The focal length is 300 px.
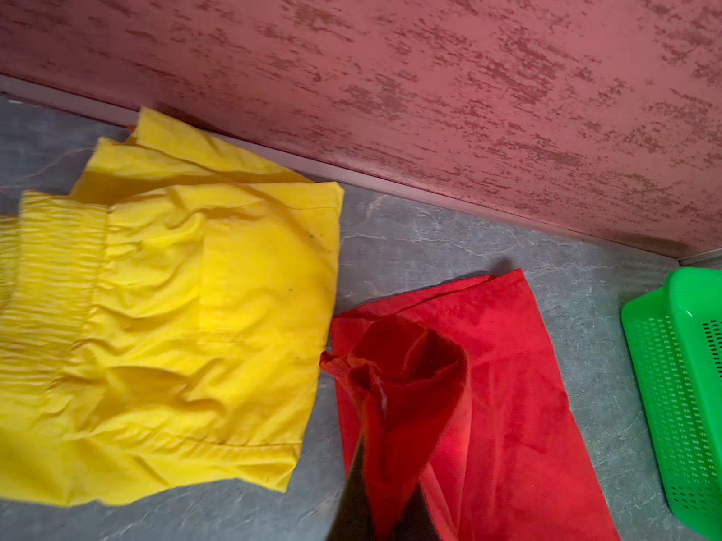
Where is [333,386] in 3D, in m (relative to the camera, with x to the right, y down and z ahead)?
(-0.029, 0.120, 0.342)

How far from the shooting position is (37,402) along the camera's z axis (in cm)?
24.2

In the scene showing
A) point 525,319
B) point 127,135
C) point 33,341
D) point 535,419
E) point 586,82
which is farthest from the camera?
point 525,319

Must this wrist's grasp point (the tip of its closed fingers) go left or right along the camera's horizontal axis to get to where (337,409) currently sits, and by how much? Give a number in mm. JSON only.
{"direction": "left", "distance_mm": 30}

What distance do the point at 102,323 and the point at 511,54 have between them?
0.42 metres

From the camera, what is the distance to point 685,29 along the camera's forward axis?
0.736ft

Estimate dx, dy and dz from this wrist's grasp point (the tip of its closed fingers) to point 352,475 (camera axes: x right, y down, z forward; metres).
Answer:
(-0.008, -0.004, -0.021)

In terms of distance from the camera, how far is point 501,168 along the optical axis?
1.332 feet

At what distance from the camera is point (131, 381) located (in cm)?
27.2

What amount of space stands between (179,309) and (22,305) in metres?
0.10

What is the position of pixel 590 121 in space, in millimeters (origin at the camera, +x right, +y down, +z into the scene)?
(253, -153, 317)

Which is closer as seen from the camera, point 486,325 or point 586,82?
point 586,82

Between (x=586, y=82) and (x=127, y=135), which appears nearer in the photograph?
(x=586, y=82)

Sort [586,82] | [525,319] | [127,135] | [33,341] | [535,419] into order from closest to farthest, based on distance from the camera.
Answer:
1. [33,341]
2. [586,82]
3. [127,135]
4. [535,419]
5. [525,319]

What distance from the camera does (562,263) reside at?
1.616ft

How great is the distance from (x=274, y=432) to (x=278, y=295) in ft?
0.40

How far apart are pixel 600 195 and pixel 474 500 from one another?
1.412 ft

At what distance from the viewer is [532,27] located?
9.45 inches

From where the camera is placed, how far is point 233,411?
28.9cm

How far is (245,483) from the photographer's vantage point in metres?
0.30

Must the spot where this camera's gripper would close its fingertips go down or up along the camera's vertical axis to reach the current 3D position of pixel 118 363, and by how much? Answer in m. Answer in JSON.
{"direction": "down", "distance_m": 0.024}

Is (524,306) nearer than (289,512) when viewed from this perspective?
No

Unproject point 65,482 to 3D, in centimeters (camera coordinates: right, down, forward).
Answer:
(-22.9, 15.4, 25.4)

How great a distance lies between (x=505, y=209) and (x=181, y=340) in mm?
487

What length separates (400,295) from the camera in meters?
0.39

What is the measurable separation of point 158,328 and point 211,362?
0.05 meters

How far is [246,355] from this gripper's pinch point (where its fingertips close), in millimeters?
243
